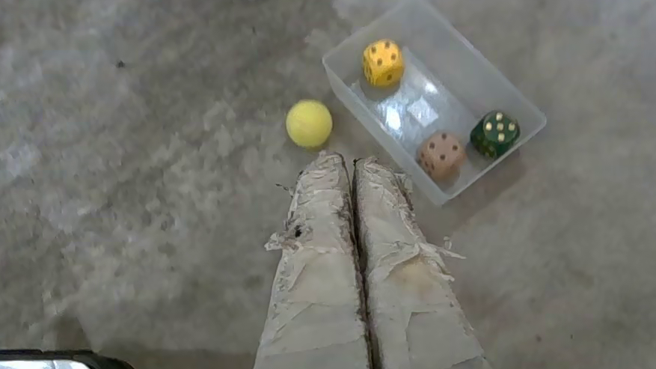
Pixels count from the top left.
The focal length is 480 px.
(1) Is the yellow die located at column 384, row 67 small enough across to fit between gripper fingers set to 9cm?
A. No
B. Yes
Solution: B
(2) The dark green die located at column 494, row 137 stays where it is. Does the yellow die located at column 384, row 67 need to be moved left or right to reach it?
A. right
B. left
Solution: A
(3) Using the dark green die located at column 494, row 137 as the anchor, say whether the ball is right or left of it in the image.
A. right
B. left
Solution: B
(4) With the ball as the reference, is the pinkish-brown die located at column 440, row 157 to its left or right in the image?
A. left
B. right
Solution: B
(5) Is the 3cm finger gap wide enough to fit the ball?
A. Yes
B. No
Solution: B
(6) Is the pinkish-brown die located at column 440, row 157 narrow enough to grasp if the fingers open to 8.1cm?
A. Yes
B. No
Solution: A
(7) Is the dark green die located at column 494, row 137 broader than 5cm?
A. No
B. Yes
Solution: B
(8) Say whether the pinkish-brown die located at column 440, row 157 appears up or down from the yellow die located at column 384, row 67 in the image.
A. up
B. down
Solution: B
